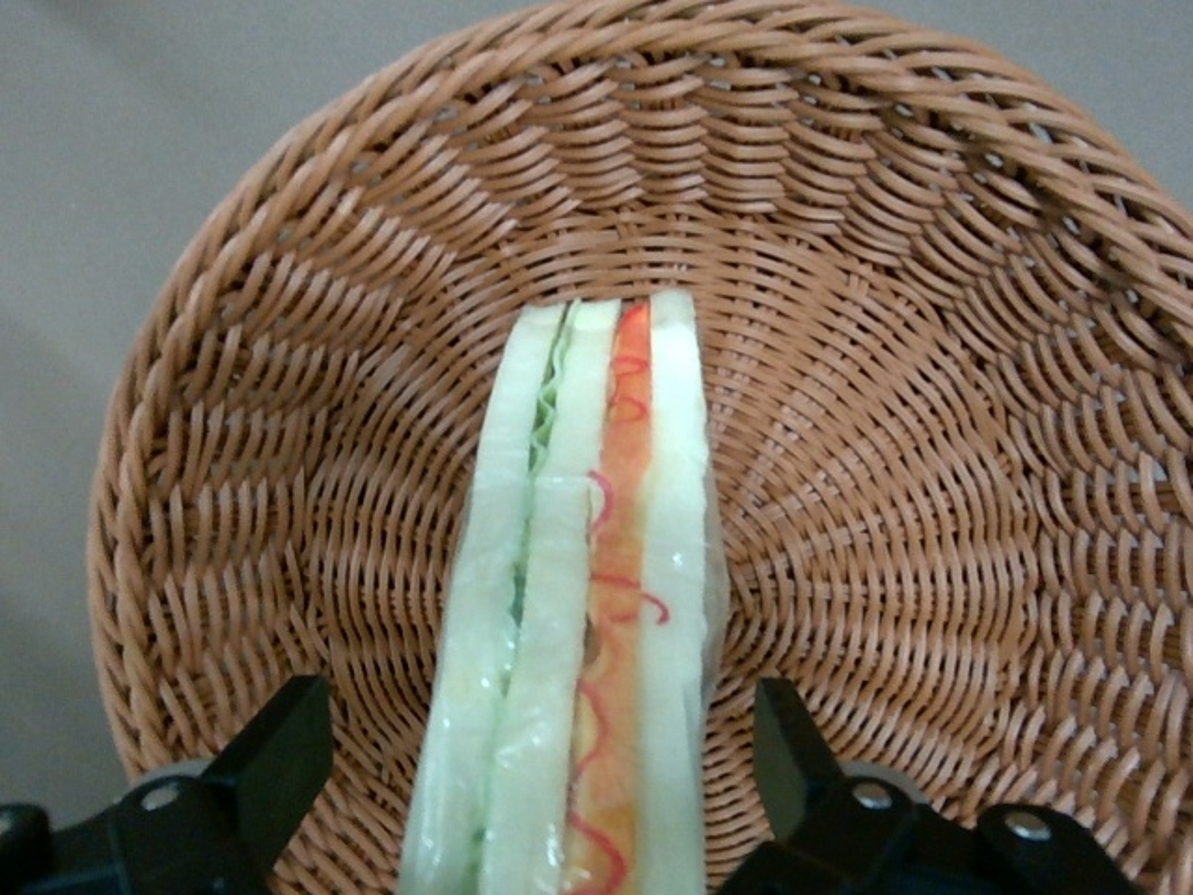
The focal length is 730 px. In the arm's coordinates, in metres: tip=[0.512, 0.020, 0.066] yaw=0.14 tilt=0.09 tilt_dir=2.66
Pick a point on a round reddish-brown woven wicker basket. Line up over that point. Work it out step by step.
Round reddish-brown woven wicker basket: pixel (895, 375)
Going straight down, the gripper lands at: (547, 688)
Error right in the picture: about 0.091 m
Error up in the picture: about 0.070 m
Picture right, in the arm's axes = (cos(yaw), sin(yaw)) = (cos(0.14), sin(0.14)) = (0.990, 0.140)
Picture up, in the arm's axes = (-sin(yaw), cos(yaw)) = (-0.140, 0.990)
Move = error right * picture right + error up * picture up = 0.091 * (0.990, 0.140) + 0.070 * (-0.140, 0.990) = (0.080, 0.082) m
New position = tip + move = (0.512, 0.020) + (0.080, 0.082) = (0.592, 0.102) m
Length of the move = sqrt(0.080^2 + 0.082^2) = 0.115 m
Lined up already (within 0.02 m)? 0.115 >= 0.02, so no
